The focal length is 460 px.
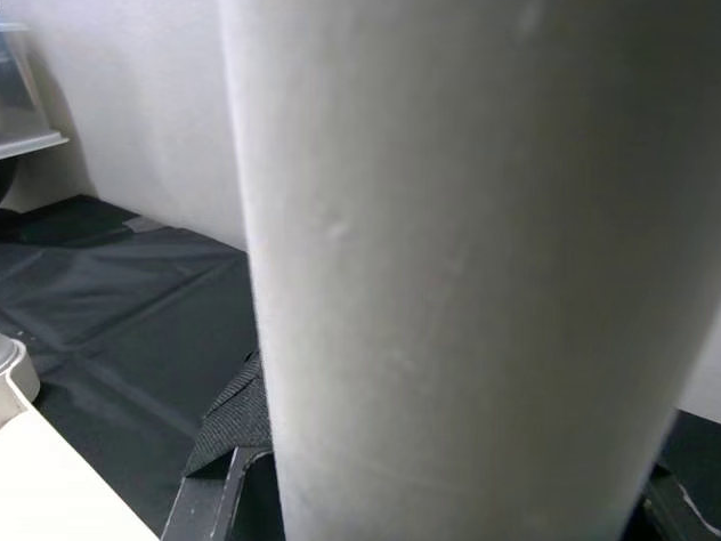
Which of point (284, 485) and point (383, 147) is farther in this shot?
point (284, 485)

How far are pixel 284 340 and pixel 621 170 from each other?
38mm

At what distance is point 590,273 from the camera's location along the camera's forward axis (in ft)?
0.135

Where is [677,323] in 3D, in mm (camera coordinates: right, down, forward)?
(32, 5, 46)

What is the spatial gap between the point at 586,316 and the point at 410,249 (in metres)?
0.018

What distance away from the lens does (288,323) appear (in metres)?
0.053

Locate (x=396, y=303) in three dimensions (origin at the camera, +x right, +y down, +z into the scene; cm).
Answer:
(0.3, 0.3, 4.5)

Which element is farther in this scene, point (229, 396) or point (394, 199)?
point (229, 396)

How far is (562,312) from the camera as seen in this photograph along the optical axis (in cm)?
4.3

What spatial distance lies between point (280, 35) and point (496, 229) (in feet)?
0.084

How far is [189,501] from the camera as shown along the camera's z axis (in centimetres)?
6.1

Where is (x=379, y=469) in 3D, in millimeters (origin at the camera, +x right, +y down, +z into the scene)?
(2, 24, 55)

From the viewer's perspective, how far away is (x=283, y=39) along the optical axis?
0.040 metres

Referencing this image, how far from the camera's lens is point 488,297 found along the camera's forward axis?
43 millimetres

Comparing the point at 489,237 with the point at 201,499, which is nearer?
the point at 489,237

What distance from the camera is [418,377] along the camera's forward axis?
0.048 m

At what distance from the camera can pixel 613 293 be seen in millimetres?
42

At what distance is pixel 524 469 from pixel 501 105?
39 millimetres

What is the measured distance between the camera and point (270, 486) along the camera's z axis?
0.219 feet

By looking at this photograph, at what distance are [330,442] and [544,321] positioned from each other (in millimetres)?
29

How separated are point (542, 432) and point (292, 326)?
0.030m
